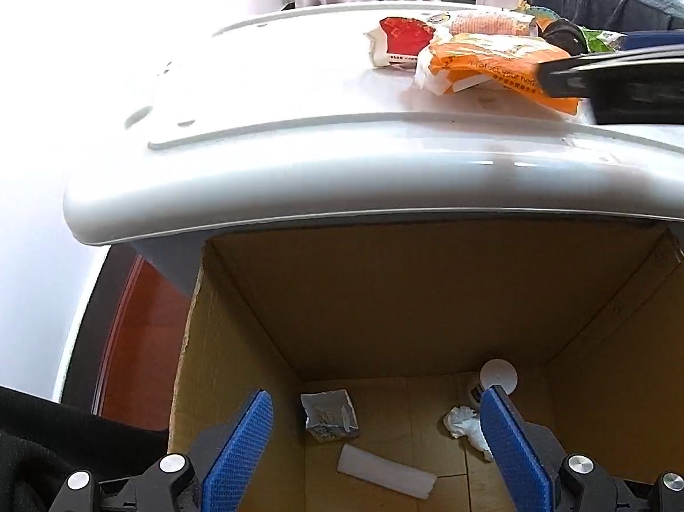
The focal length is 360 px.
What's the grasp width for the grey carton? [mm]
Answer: 58
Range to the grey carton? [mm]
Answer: 386
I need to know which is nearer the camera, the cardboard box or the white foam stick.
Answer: cardboard box
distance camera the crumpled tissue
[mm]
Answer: 420
